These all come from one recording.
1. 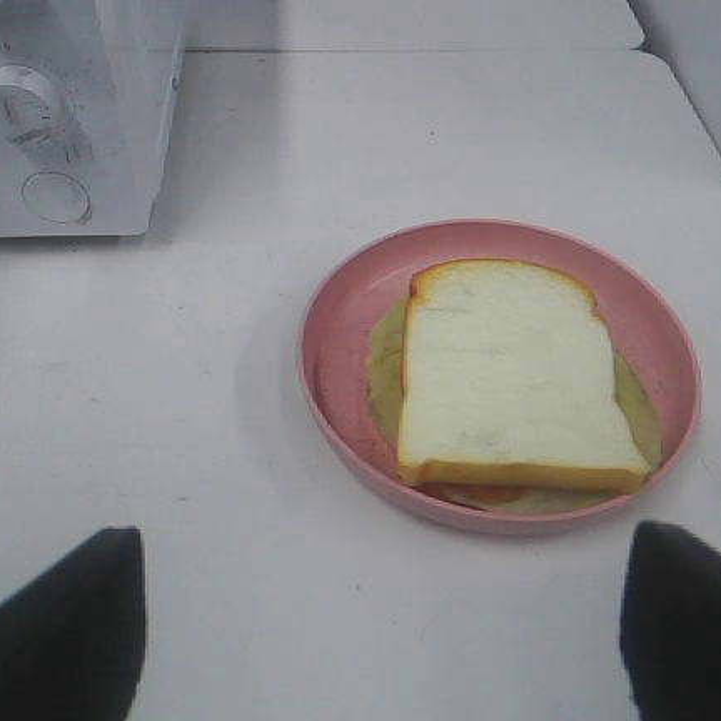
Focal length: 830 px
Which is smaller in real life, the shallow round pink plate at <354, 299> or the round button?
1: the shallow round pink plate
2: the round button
2
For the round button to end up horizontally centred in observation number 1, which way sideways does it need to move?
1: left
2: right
2
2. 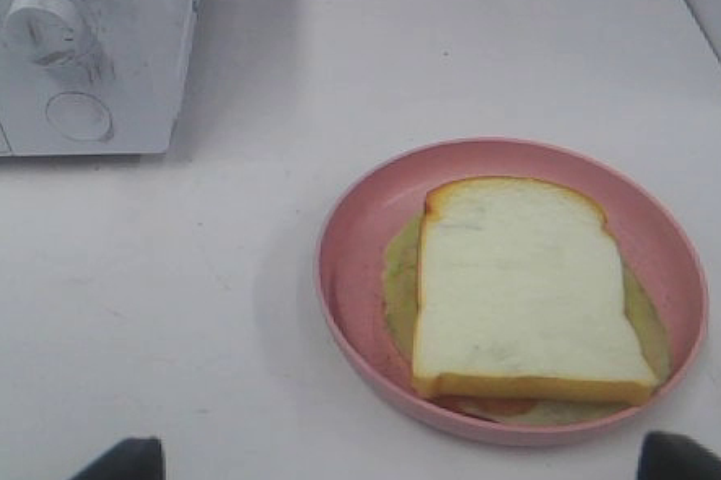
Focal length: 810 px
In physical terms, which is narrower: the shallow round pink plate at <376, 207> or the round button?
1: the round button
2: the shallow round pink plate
1
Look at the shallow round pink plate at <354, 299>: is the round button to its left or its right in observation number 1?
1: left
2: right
1
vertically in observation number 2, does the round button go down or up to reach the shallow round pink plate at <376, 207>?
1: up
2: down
2
